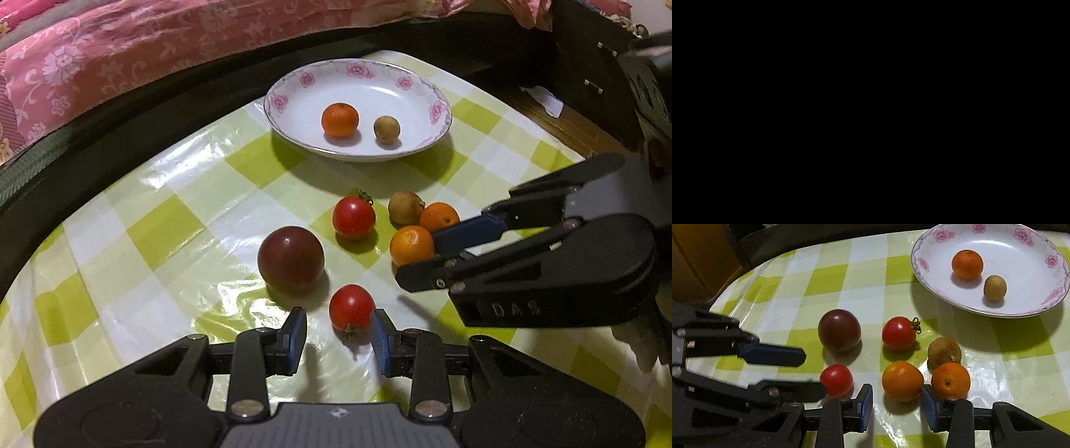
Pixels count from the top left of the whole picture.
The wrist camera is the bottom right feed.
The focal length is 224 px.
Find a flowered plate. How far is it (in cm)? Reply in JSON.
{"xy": [979, 227], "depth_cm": 27.3}
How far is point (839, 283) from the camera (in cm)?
28.4
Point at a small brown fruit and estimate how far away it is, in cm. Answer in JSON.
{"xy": [994, 287], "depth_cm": 19.9}
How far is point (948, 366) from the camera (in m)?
0.17
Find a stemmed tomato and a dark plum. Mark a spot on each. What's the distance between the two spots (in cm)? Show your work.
Stemmed tomato: pixel (898, 333), depth ≈ 19.4 cm
Dark plum: pixel (839, 330), depth ≈ 19.5 cm
Offset across the image ≈ 5.2 cm
Depth offset = 19.5 - 19.4 = 0.1 cm
Straight-line distance = sqrt(offset across the image^2 + depth offset^2) = sqrt(5.2^2 + 0.1^2) = 5.2 cm
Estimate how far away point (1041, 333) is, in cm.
18.9
